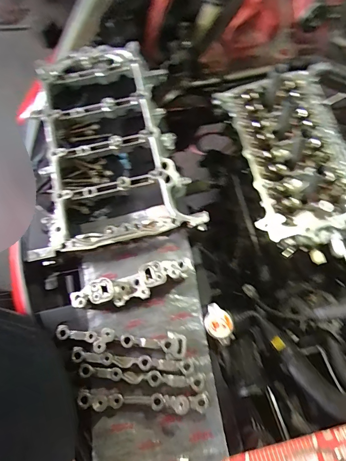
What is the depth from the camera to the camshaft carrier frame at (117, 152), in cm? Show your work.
Edges: (106, 45), (106, 245)
True size parallel to the image plane ~ 36.4 cm
Apparent size = 245 - 45 = 200 px
Focal length ~ 320 px
Depth = focal length * true size / apparent size = 320 * 36.4 / 200 = 58.2 cm
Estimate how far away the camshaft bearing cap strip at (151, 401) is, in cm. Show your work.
Edges: (77, 400), (209, 404)
True size parallel to the image plane ~ 18.3 cm
Apparent size = sqrt((209 - 77)**2 + (404 - 400)**2) = 132 px
Depth = focal length * true size / apparent size = 320 * 18.3 / 132 = 44.4 cm
